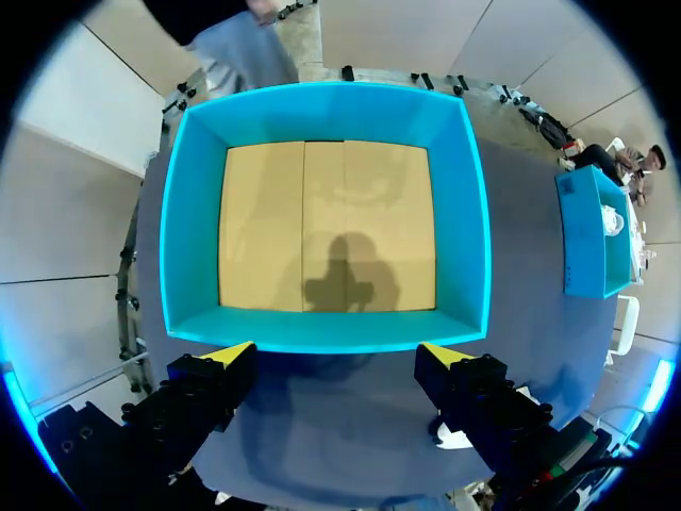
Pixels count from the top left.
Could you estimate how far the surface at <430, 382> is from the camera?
In camera coordinates, the surface at <430, 382> has a depth of 7.8 cm.

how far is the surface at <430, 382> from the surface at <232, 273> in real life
The vector from the surface at <232, 273> to the surface at <430, 382> has a length of 33.5 cm.

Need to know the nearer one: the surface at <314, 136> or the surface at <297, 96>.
Comparing the surface at <314, 136> with the surface at <297, 96>, the nearer to the camera is the surface at <297, 96>.

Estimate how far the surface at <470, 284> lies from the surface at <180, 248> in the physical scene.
Between the surface at <180, 248> and the surface at <470, 284>, the distance is 36.3 cm.

